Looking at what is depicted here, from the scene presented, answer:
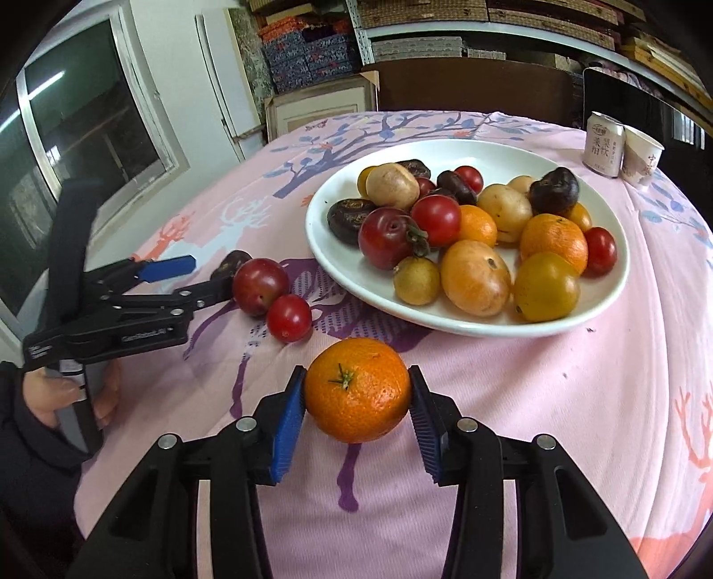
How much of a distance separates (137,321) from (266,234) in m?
0.170

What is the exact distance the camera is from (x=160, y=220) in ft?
3.167

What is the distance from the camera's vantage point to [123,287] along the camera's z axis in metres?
0.166

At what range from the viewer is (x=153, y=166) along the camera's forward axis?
0.911m

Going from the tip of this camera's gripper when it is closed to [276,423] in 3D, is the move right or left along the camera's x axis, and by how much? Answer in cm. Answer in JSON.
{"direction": "left", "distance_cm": 2.8}

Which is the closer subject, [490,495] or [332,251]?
[490,495]

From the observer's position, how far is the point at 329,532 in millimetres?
93

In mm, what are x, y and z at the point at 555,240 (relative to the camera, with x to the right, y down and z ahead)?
(112, -36, 125)

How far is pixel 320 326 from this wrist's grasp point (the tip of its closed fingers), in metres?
0.055

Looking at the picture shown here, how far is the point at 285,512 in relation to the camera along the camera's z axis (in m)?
0.103

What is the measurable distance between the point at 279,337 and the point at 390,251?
8.3 cm

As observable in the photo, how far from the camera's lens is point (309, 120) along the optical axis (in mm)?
1117

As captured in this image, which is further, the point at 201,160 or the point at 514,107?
the point at 201,160

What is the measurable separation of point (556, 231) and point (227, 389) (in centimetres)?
22.4

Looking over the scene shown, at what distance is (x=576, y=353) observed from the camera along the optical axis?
11.9 cm

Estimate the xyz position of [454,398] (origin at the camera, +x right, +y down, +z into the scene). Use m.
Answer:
(0.048, 0.048, 0.127)

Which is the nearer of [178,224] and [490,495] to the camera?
[490,495]

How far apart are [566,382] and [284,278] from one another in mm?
187

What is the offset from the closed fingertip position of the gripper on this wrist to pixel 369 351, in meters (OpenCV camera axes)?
(0.003, -0.017, -0.019)

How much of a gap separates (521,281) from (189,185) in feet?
4.578

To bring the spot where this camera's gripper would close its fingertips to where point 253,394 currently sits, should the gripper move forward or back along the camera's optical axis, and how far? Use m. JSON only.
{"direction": "forward", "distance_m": 0.021}

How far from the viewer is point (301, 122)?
1136mm

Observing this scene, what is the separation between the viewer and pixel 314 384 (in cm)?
10.5

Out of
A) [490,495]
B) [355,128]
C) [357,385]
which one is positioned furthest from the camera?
[355,128]

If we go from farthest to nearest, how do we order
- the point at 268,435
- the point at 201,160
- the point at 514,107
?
the point at 201,160 → the point at 514,107 → the point at 268,435

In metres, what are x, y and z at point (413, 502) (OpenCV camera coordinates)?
(0.024, 0.089, 0.098)

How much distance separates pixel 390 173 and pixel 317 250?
77mm
